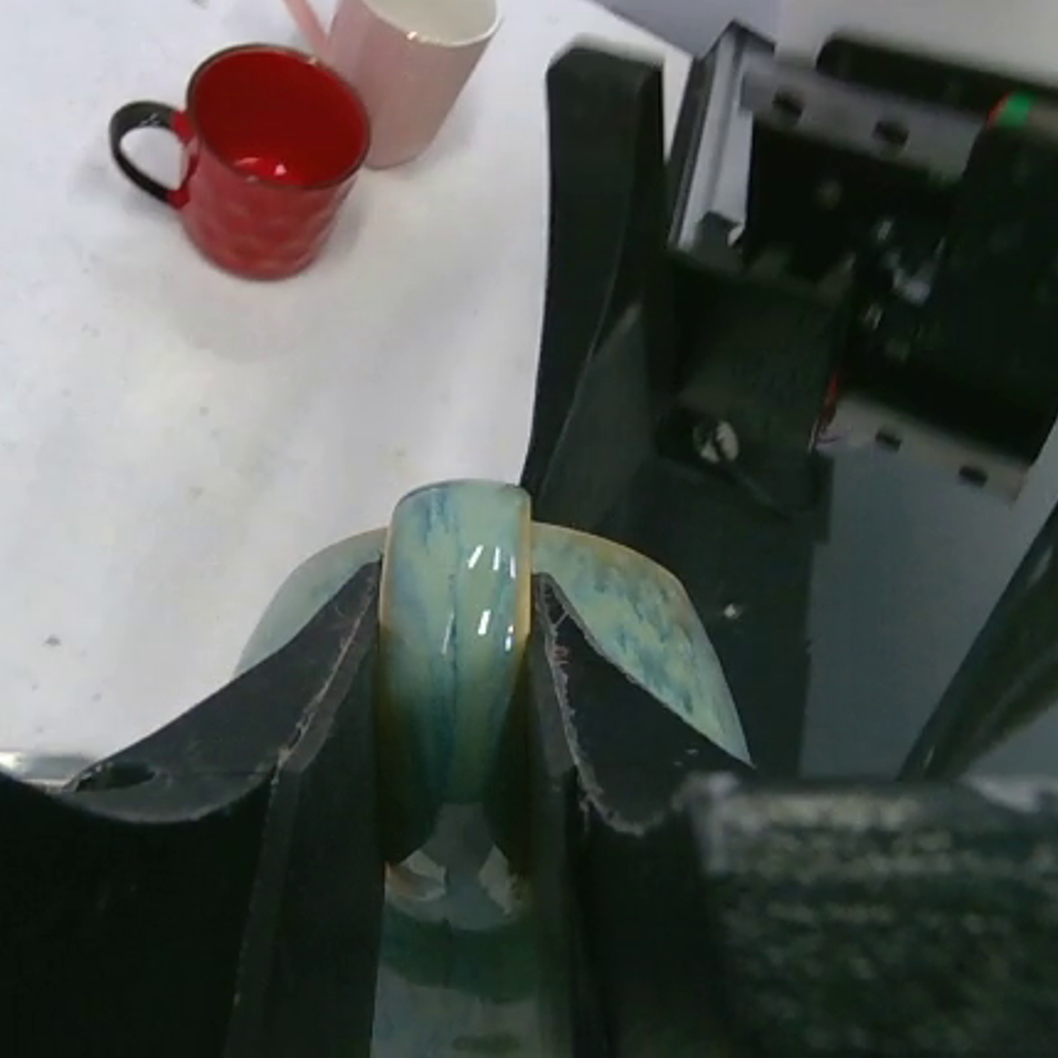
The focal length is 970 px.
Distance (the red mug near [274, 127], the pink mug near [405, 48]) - 3.4 in
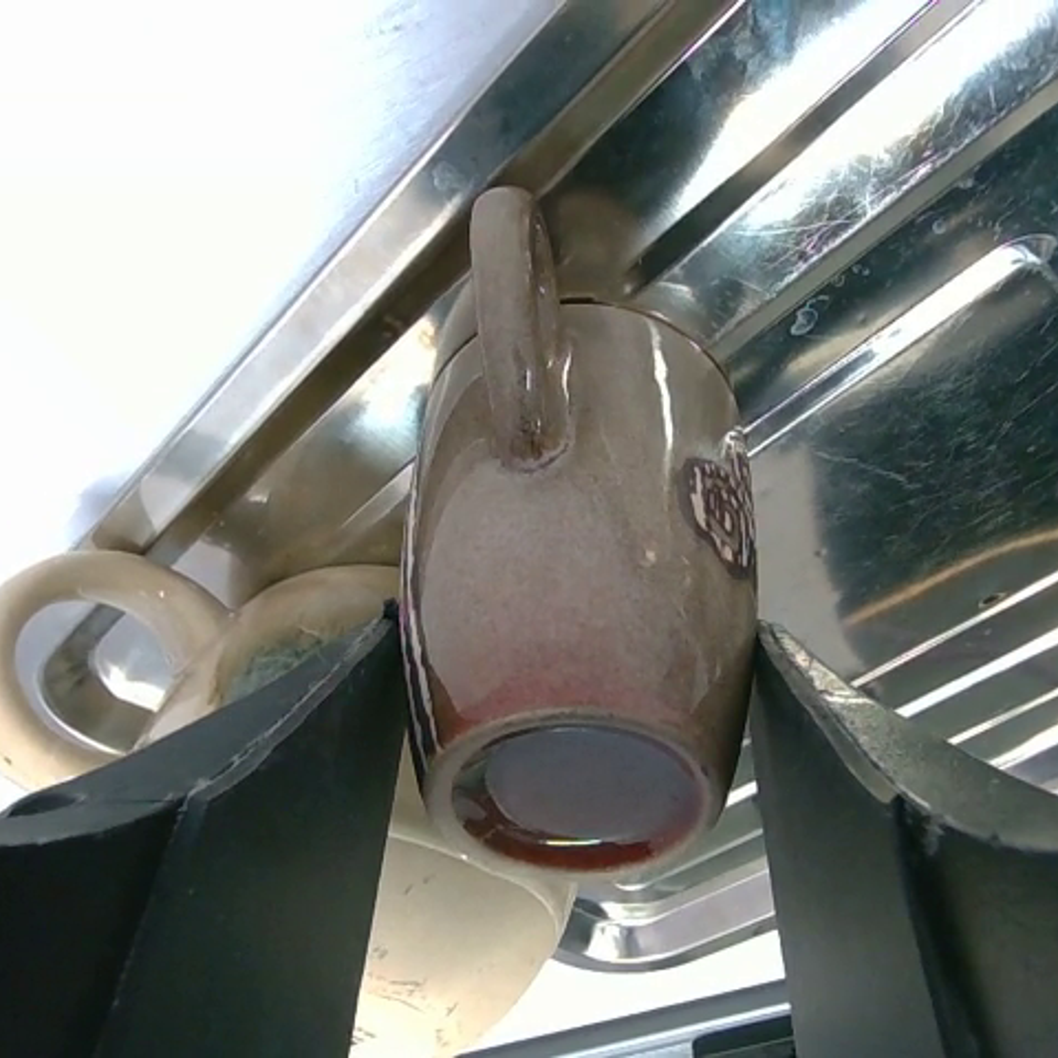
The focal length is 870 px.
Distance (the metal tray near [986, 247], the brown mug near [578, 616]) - 4.2 in
